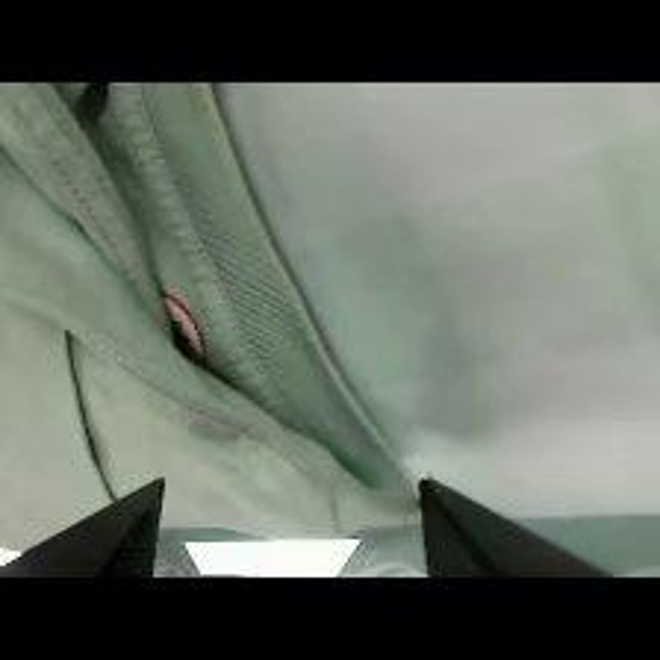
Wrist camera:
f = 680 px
1. Find out if pixel (151, 514) is farther than 300 mm from the camera
Write 1 for yes and 0 for no.
0
2. At what distance from the camera does pixel (304, 272) appear?
Approx. 173 mm
3. How far off is pixel (369, 213) from whoever took this picture?
Approx. 156 mm
4. i need the depth for pixel (260, 378)
Approx. 189 mm
